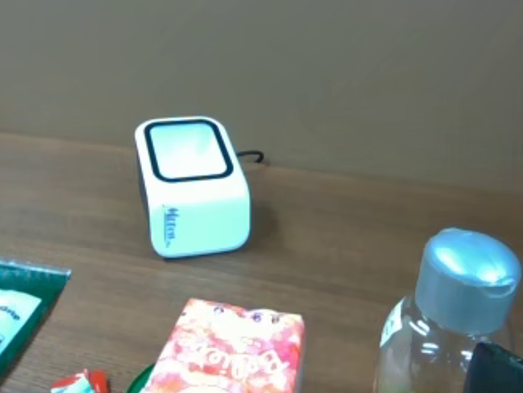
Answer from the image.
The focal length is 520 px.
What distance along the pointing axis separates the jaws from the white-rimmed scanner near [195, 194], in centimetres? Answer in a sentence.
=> Looking down the gripper's axis, the fingertips are behind the white-rimmed scanner near [195, 194] by 32.5 centimetres.
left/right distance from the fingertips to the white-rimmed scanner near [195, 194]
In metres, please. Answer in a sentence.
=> With respect to the gripper tips, the lateral displacement of the white-rimmed scanner near [195, 194] is 0.018 metres to the left.
